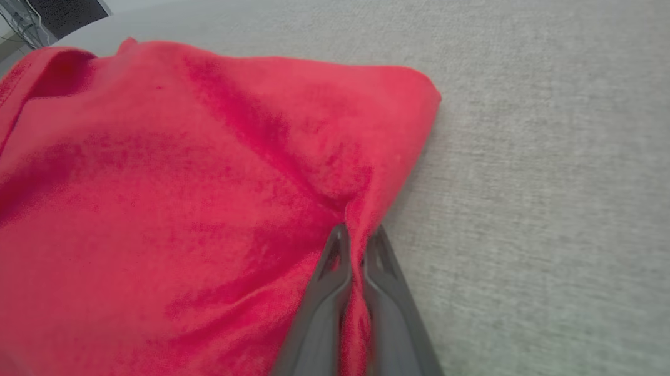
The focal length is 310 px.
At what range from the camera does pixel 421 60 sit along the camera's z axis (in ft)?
0.53

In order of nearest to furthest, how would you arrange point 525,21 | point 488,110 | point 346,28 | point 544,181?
point 544,181, point 488,110, point 525,21, point 346,28

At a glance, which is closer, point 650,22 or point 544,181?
point 544,181

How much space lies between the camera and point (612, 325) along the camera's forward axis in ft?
0.24

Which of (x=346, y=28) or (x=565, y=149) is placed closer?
(x=565, y=149)

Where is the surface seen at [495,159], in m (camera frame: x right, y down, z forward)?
(0.058, -0.011, 0.110)

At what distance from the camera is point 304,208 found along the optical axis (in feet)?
0.34

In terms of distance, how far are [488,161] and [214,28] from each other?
277 millimetres

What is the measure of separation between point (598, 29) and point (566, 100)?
62mm

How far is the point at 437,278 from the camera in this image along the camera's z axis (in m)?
0.09

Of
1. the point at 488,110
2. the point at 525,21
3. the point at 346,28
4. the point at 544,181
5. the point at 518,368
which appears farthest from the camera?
the point at 346,28

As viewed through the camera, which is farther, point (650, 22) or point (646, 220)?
point (650, 22)

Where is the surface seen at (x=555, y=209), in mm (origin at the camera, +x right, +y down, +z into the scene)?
(70, 7, 93)

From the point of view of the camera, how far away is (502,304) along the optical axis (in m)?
0.08

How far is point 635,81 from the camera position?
0.382 ft

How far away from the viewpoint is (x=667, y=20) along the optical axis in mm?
137

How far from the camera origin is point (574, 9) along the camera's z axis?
160mm

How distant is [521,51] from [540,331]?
13.0 cm

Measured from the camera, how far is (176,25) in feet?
1.06

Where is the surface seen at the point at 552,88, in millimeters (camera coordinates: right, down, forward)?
(91, -42, 125)

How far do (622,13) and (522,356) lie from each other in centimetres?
18.2

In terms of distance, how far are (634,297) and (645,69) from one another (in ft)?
0.34

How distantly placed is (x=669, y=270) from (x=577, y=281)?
0.079ft
